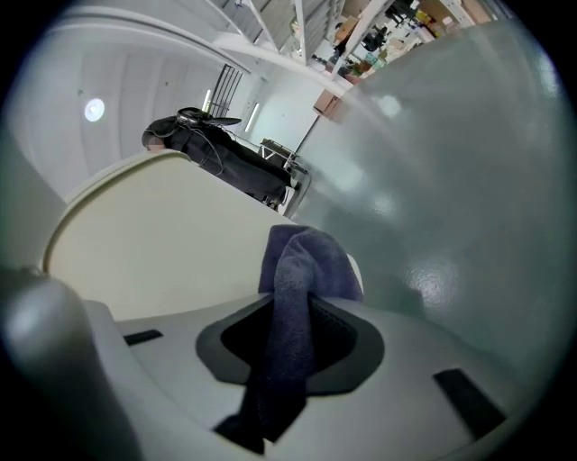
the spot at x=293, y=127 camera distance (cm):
451
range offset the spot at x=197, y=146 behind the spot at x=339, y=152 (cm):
24
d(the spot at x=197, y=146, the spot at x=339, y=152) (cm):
103
